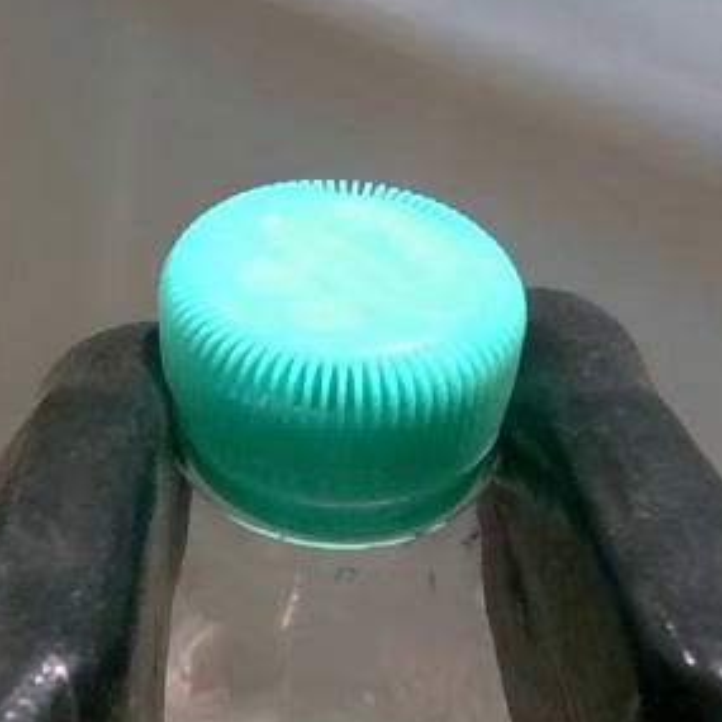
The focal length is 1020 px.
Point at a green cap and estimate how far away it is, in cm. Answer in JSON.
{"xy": [340, 320], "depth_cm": 7.7}
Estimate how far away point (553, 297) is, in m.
0.089
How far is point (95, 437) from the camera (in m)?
0.073
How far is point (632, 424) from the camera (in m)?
0.071
